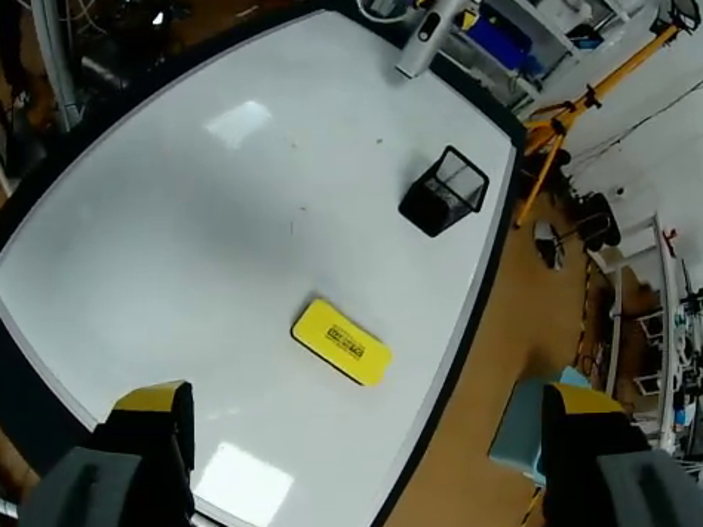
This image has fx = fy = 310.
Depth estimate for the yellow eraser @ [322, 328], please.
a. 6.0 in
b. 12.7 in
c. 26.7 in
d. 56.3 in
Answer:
b
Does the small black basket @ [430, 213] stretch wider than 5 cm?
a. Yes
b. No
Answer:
a
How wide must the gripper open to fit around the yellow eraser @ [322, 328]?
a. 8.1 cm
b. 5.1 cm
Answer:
b
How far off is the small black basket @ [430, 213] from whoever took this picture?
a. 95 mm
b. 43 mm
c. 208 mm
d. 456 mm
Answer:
d
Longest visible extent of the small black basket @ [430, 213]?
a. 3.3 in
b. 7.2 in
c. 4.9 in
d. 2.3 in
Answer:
c
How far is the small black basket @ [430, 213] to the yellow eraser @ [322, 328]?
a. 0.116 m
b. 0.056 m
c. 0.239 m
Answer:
c
